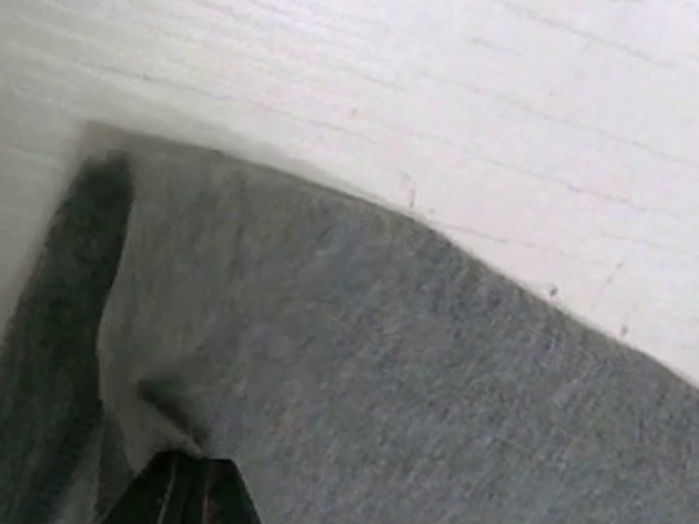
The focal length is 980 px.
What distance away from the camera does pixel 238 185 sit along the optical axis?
141 mm

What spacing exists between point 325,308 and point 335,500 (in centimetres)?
4.0

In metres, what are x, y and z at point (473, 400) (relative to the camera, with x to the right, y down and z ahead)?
(0.021, 0.024, 0.173)

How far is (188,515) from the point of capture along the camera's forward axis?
113 mm

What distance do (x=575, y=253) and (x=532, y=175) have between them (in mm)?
18

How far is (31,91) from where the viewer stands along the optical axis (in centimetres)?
12.5

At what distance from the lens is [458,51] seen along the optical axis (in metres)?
0.143

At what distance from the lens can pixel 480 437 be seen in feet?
0.581

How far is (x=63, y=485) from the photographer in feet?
0.503

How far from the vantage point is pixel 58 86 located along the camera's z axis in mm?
126

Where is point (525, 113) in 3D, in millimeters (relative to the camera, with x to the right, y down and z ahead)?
(26, -22, 152)

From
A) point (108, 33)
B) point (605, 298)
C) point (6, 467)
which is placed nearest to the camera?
point (108, 33)

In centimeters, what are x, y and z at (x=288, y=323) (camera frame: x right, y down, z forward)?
(-1.0, 1.0, 15.4)

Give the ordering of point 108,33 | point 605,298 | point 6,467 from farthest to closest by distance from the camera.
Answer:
point 605,298 > point 6,467 > point 108,33

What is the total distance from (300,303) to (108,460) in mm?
40

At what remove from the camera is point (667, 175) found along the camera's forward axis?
0.167 metres

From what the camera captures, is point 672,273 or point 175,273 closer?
point 175,273

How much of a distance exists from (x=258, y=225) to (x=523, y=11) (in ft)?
0.155

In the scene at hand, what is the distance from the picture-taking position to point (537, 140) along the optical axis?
0.509 ft

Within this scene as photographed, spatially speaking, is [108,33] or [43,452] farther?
[43,452]

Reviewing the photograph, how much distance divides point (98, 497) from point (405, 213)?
0.068 metres

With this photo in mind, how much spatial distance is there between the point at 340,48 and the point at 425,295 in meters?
0.044

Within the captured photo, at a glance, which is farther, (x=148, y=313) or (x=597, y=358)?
(x=597, y=358)
